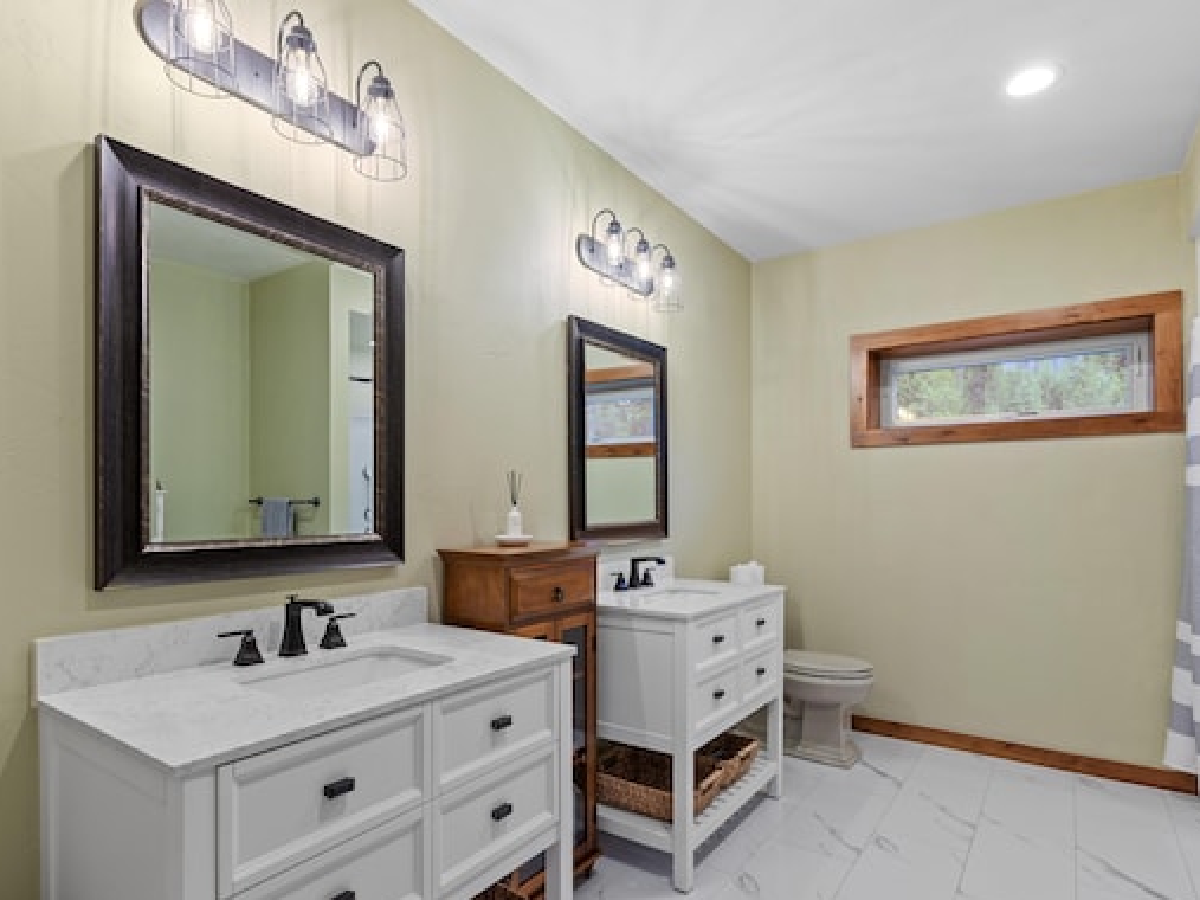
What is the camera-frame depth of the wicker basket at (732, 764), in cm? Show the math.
Edges: (697, 756), (757, 756)
Actual span across the view: about 23.9 cm
Span in pixels = 757 - 697 = 60 px
Focal length: about 700 px
Depth = focal length * actual span / span in pixels = 700 * 23.9 / 60 = 278.8 cm
